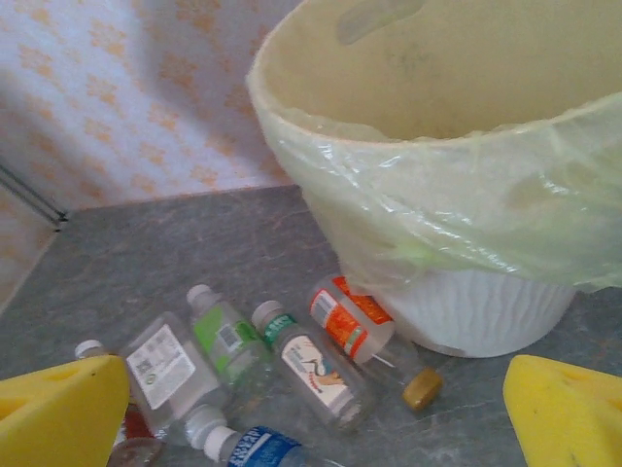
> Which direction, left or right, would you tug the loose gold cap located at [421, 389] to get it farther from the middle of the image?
right
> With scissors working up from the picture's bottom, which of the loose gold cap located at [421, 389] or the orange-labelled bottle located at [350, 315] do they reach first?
the loose gold cap
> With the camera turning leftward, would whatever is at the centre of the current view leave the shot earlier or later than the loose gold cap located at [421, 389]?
later
